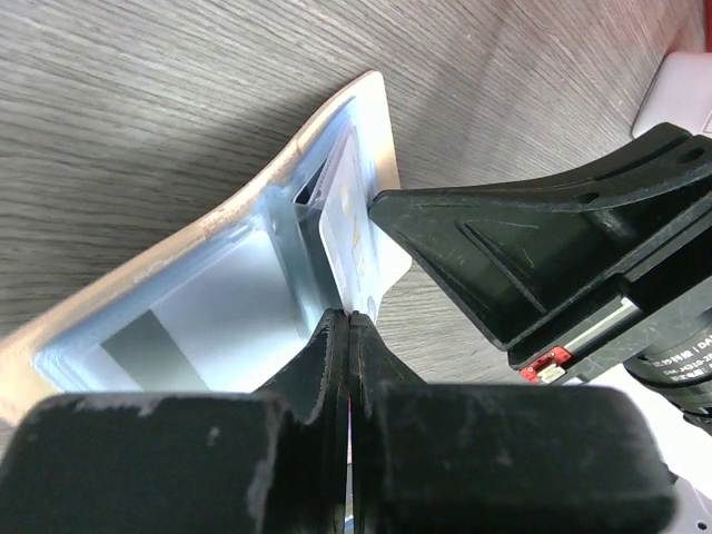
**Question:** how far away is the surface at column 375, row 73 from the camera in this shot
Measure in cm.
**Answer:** approximately 17 cm

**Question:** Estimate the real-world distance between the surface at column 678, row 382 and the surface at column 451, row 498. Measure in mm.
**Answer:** approximately 183 mm

